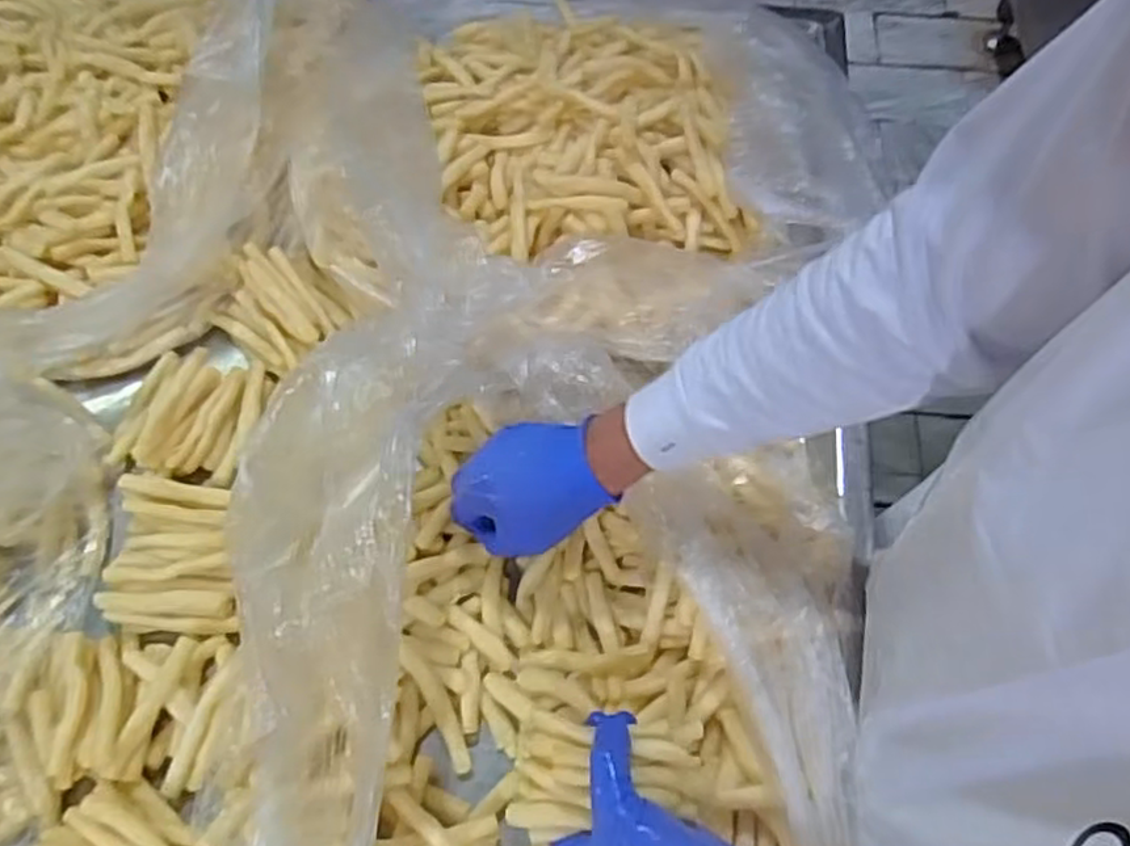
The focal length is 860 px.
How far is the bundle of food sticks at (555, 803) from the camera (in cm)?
50.7
